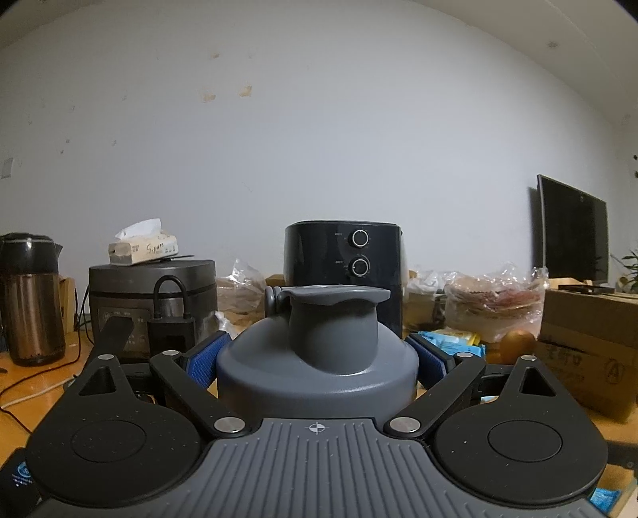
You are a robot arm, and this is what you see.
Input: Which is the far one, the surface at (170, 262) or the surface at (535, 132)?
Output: The surface at (535, 132).
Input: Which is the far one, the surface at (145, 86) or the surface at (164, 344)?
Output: The surface at (145, 86).
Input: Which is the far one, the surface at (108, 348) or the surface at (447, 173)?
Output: The surface at (447, 173).
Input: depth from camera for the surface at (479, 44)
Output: 116.8 cm.
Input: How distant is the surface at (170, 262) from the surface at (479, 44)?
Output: 191.5 cm.
